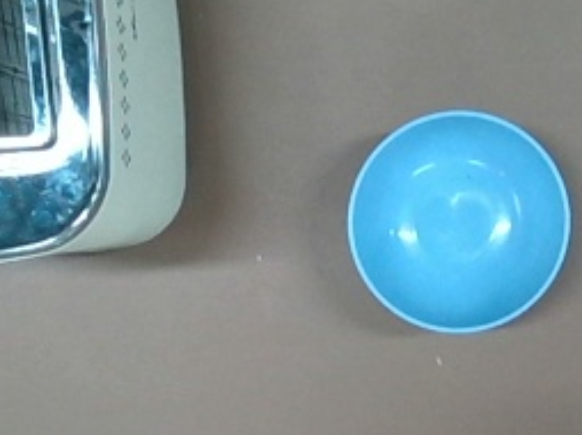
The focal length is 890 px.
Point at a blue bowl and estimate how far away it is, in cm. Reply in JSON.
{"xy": [461, 209], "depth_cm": 57.4}
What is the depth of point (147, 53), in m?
0.488
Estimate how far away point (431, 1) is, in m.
0.581
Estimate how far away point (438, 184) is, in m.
0.572
